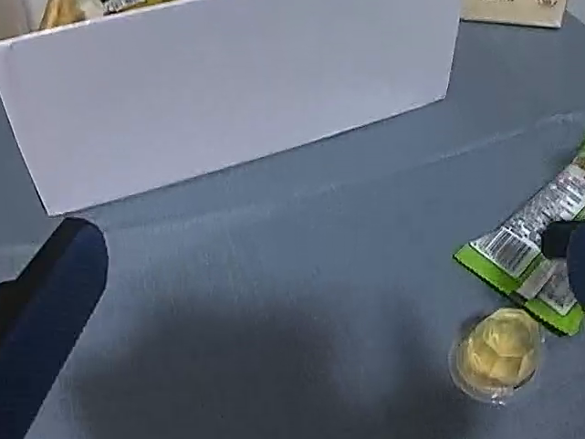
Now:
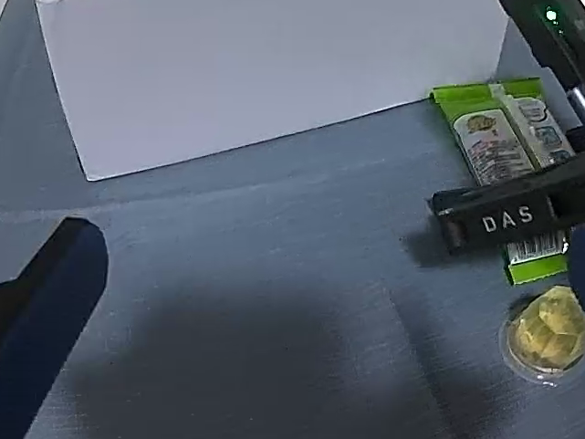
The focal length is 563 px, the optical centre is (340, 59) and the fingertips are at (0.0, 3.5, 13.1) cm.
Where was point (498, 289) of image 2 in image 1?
[447, 309]
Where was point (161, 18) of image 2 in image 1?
[112, 58]
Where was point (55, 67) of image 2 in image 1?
[10, 112]
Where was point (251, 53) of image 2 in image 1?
[199, 87]
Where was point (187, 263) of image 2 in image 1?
[148, 291]
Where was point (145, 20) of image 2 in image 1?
[96, 61]
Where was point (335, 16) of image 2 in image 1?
[279, 48]
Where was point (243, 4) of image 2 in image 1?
[190, 40]
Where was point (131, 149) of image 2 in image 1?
[91, 183]
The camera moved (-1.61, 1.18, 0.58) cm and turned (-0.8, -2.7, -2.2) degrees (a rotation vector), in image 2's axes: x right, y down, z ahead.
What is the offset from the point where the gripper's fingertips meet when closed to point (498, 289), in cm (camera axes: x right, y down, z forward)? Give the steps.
Match in image 1: (447, 309)
Lens distortion: too large to triangulate
Depth ≈ 25.5 cm
Right of the camera ≈ 7.8 cm
Down from the camera ≈ 11.4 cm
From the fingertips = (right, down, depth) − fingertips = (7.8, 11.4, 25.5) − (0.0, 3.5, 13.1) = (7.8, 7.9, 12.4) cm
Would the fingertips close on that exact spot? no
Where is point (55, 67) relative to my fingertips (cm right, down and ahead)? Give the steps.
Match in image 1: (10, 112)
Lens distortion: too large to triangulate
Depth ≈ 24.9 cm
Right of the camera ≈ -13.9 cm
Down from the camera ≈ 0.4 cm
From the fingertips = (right, down, depth) − fingertips = (-13.9, 0.4, 24.9) − (0.0, 3.5, 13.1) = (-13.9, -3.1, 11.8) cm
Would the fingertips close on that exact spot? no
